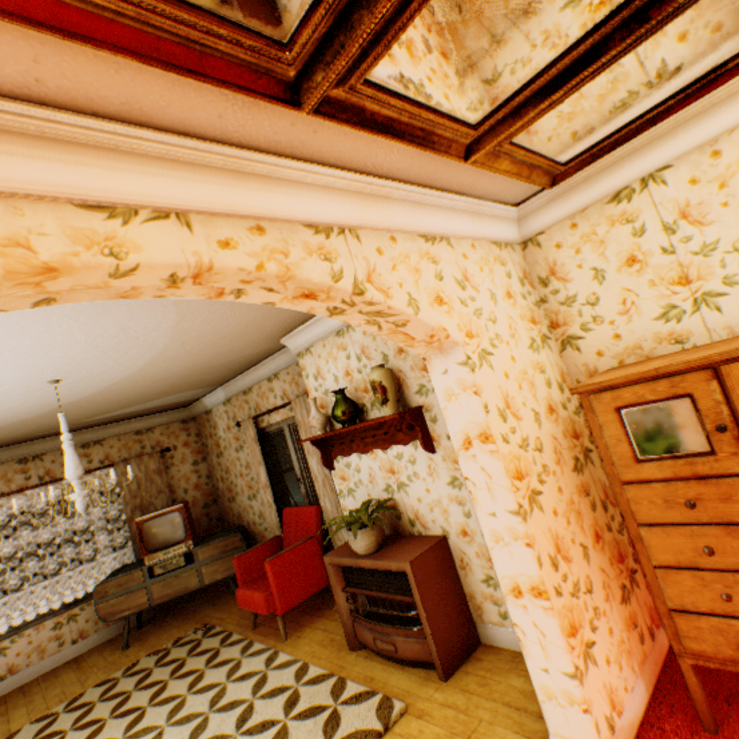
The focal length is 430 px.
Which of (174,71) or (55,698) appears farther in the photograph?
(55,698)

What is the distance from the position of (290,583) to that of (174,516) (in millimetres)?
2518

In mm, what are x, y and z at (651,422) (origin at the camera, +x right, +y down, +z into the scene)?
(1437, 268, 2196)

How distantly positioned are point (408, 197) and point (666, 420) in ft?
5.68

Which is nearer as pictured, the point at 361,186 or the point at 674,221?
the point at 361,186

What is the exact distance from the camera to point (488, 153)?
2132 millimetres

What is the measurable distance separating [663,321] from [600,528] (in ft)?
4.50

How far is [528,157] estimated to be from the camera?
2282mm

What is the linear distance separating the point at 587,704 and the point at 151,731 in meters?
3.69

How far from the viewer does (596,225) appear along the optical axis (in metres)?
2.81

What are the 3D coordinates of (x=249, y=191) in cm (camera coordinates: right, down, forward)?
(-46, -69, 163)

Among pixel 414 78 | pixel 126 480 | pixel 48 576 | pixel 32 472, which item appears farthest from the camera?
pixel 48 576

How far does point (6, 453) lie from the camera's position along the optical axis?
6321 mm

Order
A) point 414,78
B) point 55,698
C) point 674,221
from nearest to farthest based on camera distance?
point 414,78, point 674,221, point 55,698

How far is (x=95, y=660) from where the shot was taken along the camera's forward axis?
233 inches

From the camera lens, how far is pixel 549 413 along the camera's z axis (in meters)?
2.79

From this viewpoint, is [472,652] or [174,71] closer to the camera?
[174,71]

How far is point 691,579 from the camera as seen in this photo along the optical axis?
7.15ft

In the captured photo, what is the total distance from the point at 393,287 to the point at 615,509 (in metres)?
2.28

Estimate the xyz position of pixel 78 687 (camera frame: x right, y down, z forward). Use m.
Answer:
(-3.49, 3.80, 5.25)

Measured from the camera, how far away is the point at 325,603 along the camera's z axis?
5.42 metres

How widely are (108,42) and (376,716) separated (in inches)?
156

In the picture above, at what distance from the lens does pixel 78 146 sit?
4.04ft
